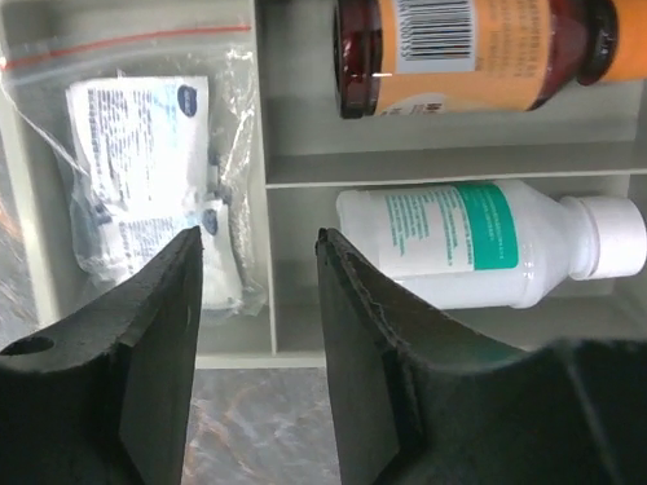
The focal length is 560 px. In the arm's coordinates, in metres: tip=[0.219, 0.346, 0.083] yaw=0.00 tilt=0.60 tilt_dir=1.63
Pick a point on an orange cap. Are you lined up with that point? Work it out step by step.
Orange cap: pixel (643, 9)
Where the gripper would land if lowered straight down: (266, 177)
Offset right in the picture ≈ 0.113 m
Offset up in the picture ≈ 0.060 m
Picture right, in the arm's axes = (cos(yaw), sin(yaw)) = (cos(0.00), sin(0.00)) = (1.000, 0.000)
Picture up, in the arm's axes = (-sin(yaw), cos(yaw)) = (0.000, 1.000)
Move = offset right * picture right + offset up * picture up = 0.113 * (1.000, 0.000) + 0.060 * (0.000, 1.000) = (0.113, 0.060) m
Target = tip + move = (0.219, 0.346) + (0.113, 0.060) = (0.332, 0.406) m
Distance to move = sqrt(0.113^2 + 0.060^2) = 0.128 m
Lined up (within 0.02 m)? 0.128 >= 0.02, so no
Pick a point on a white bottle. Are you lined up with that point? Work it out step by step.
White bottle: pixel (479, 245)
Where the gripper would land if lowered straight down: (266, 177)
Offset right in the picture ≈ 0.071 m
Offset up in the picture ≈ -0.014 m
Picture right, in the arm's axes = (cos(yaw), sin(yaw)) = (cos(0.00), sin(0.00)) = (1.000, 0.000)
Picture up, in the arm's axes = (-sin(yaw), cos(yaw)) = (0.000, 1.000)
Move = offset right * picture right + offset up * picture up = 0.071 * (1.000, 0.000) + (-0.014) * (0.000, 1.000) = (0.071, -0.014) m
Target = tip + move = (0.219, 0.346) + (0.071, -0.014) = (0.290, 0.332) m
Distance to move = sqrt(0.071^2 + (-0.014)^2) = 0.072 m
Lined up (within 0.02 m)? 0.072 >= 0.02, so no
